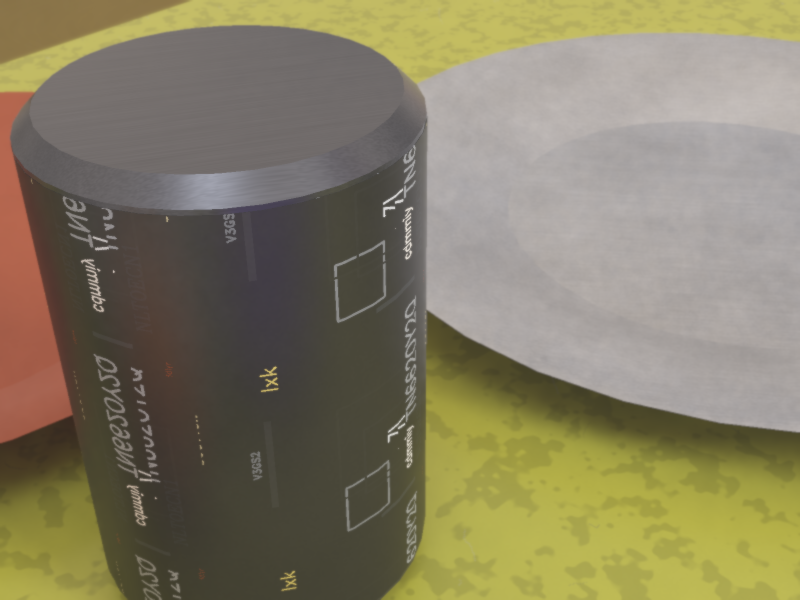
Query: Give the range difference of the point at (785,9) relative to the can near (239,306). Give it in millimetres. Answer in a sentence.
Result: The difference in camera distance, the point at (785,9) minus the can near (239,306), is 373 millimetres.
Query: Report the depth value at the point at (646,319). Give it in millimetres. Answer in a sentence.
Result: The distance between the lens and the point at (646,319) is 319 millimetres.
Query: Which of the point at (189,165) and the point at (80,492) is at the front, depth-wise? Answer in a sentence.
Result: Of the point at (189,165) and the point at (80,492), nearest the camera position is the point at (189,165).
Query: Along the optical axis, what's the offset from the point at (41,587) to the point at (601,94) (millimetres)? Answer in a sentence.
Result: The difference in camera distance, the point at (601,94) minus the point at (41,587), is 197 millimetres.
